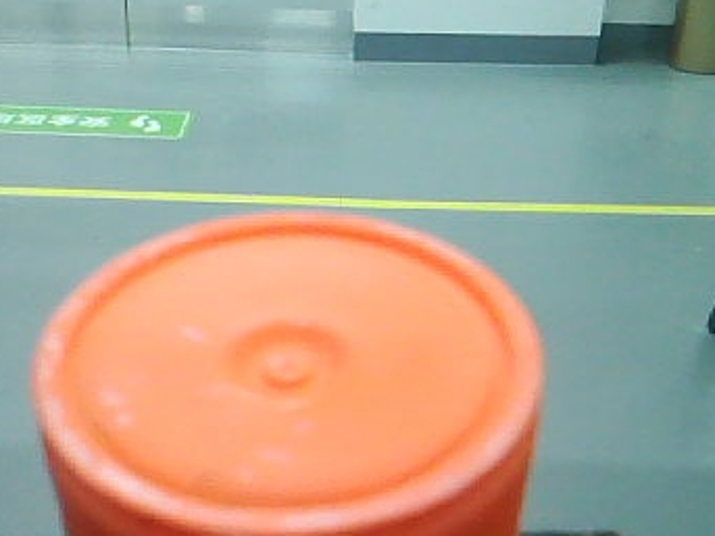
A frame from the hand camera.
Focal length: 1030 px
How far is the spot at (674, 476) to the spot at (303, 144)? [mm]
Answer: Looks like 1766 mm.
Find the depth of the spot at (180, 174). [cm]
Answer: That's 297.7 cm.
